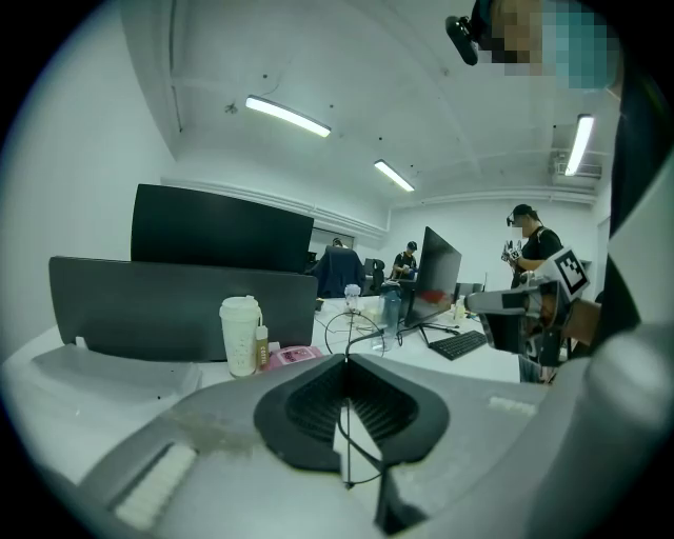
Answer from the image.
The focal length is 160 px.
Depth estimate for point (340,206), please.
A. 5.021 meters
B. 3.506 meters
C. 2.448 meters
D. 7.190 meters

B

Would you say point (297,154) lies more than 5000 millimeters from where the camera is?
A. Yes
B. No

B

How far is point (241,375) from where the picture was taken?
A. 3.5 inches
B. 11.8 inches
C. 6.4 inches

B

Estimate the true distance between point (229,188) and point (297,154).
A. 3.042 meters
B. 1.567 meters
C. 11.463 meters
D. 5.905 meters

B

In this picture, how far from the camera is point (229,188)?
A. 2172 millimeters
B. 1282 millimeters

A

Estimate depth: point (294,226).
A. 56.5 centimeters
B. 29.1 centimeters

A

